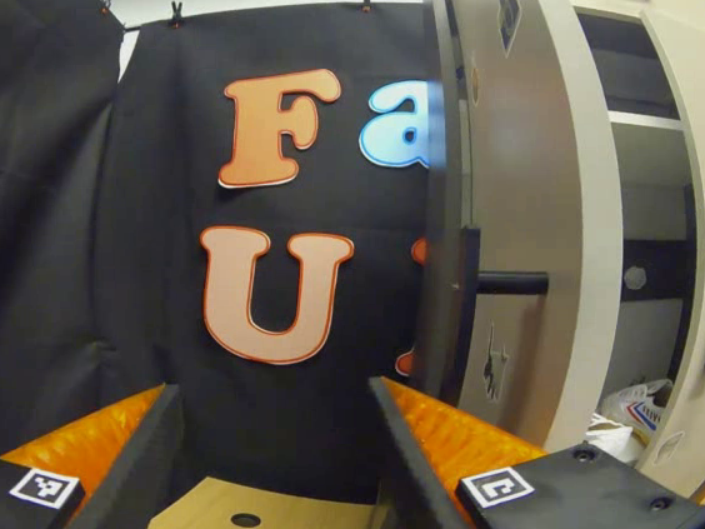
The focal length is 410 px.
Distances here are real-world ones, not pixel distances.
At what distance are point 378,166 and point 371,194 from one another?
62 mm

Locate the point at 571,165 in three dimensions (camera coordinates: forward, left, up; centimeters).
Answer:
(11.6, -7.5, 3.3)

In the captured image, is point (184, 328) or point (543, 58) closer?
point (543, 58)

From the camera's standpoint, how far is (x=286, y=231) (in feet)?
2.413

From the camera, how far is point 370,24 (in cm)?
75.6

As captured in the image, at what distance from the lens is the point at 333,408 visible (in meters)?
0.749

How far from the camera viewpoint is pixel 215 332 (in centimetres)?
73.5

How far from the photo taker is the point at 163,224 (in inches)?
28.82

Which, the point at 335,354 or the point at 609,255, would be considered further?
the point at 335,354

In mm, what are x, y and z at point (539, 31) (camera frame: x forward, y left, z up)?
(123, -82, 99)

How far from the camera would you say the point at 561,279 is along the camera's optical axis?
12.6 cm

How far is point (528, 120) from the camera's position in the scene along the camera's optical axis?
163 millimetres

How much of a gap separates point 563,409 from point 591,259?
52 mm

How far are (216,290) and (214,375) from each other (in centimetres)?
20.8

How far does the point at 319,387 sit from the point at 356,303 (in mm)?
202

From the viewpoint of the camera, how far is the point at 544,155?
14.4cm

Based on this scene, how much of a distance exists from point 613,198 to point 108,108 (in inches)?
34.92

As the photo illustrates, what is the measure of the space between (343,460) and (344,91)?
34.15 inches

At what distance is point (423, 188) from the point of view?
73.5 centimetres

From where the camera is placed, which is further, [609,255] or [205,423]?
[205,423]

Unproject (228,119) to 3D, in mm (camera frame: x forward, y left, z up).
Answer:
(744, 252, 338)
